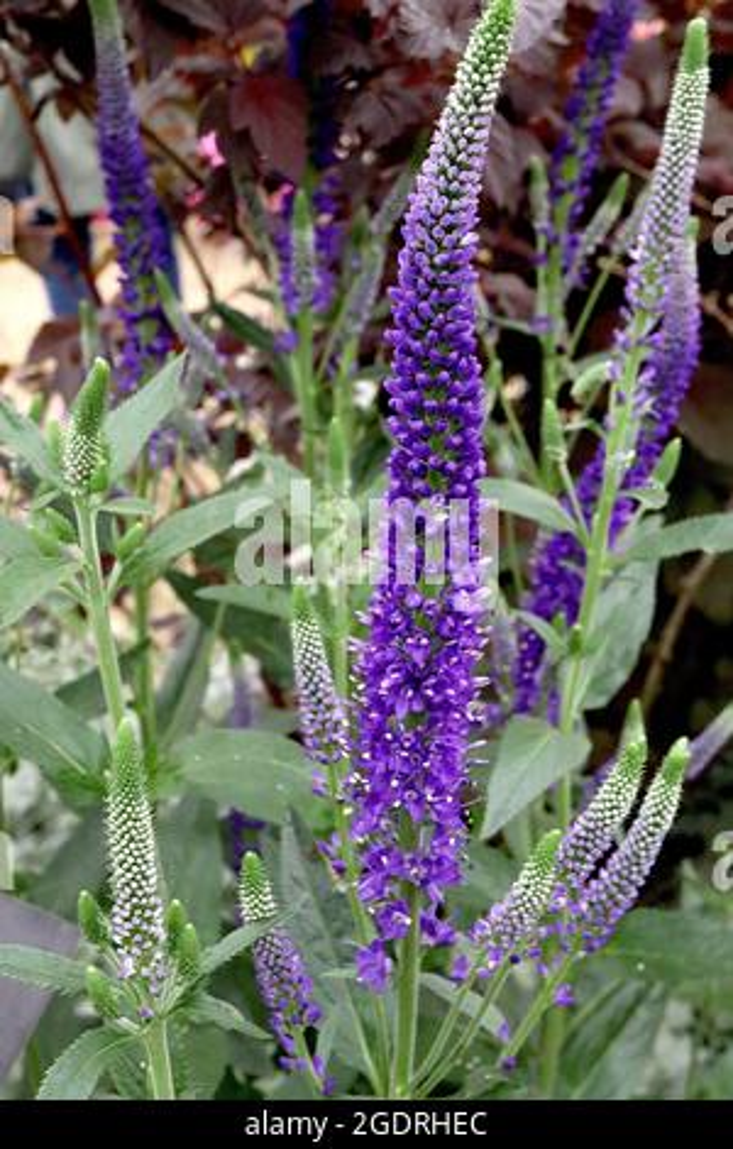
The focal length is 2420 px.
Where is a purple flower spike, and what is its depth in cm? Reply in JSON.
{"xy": [519, 908], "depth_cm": 72.0}
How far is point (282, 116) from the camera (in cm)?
93.1
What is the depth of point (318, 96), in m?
0.958
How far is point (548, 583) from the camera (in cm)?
90.8
